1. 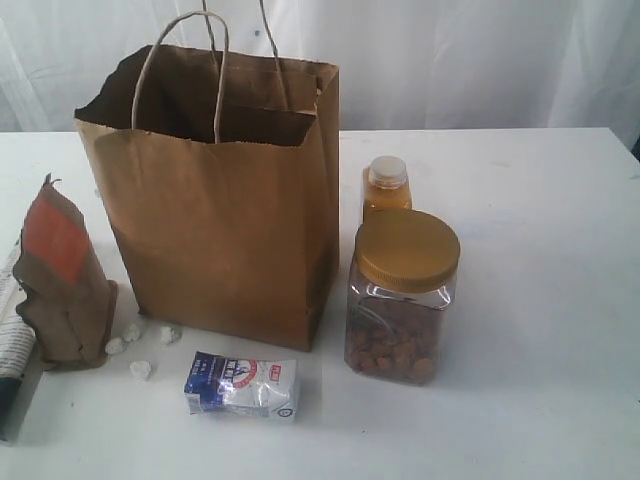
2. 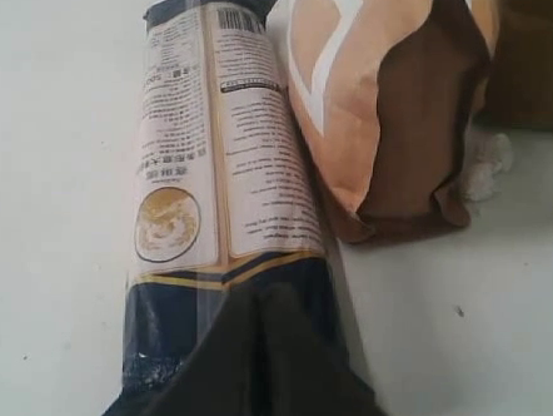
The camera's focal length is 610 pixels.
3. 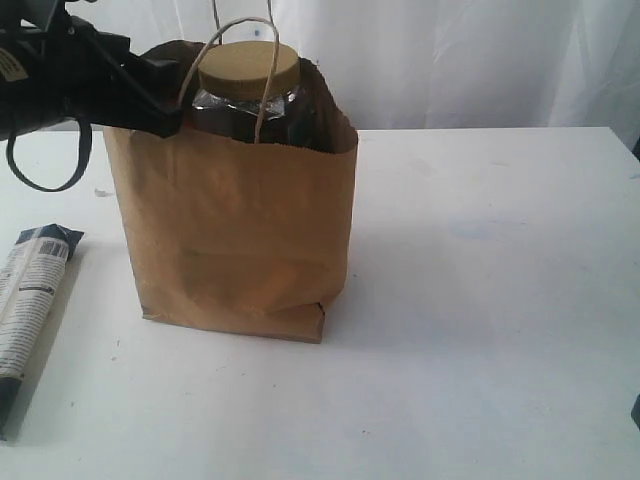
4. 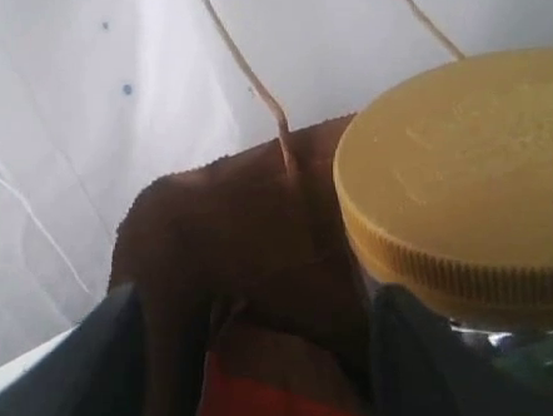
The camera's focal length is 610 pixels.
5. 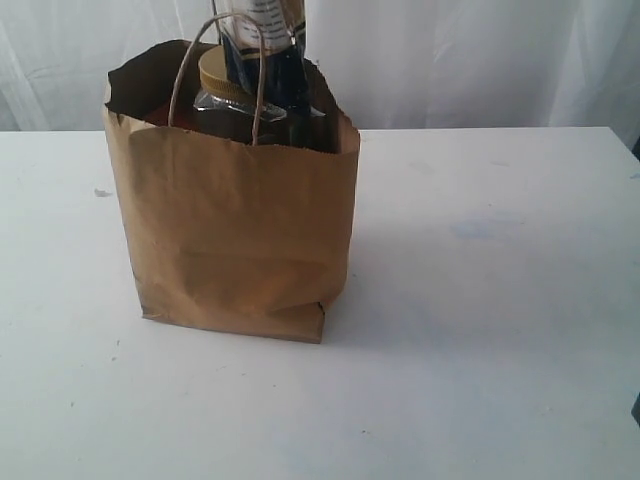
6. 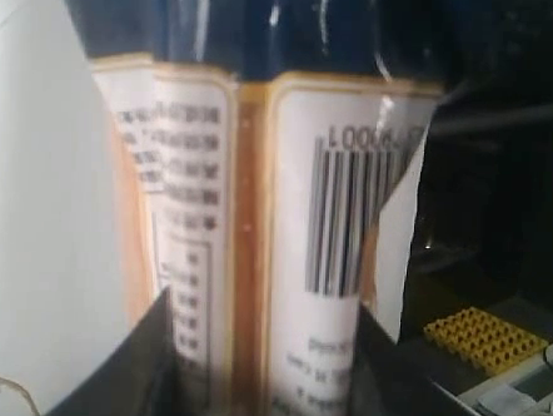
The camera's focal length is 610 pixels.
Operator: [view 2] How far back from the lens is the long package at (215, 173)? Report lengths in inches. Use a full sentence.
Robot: The long package at (215, 173) lies at roughly 11.4 inches from the camera.
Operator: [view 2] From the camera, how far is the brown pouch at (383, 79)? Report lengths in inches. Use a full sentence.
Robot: The brown pouch at (383, 79) is at a depth of 8.5 inches.
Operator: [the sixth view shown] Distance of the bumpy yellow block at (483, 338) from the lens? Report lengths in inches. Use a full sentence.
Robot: Looking through the camera, the bumpy yellow block at (483, 338) is about 99.5 inches away.
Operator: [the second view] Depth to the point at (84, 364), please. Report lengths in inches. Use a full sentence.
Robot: The image puts the point at (84, 364) at a depth of 10.4 inches.
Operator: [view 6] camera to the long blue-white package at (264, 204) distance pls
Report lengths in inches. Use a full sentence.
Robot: Measured from the camera, the long blue-white package at (264, 204) is 3.0 inches away.
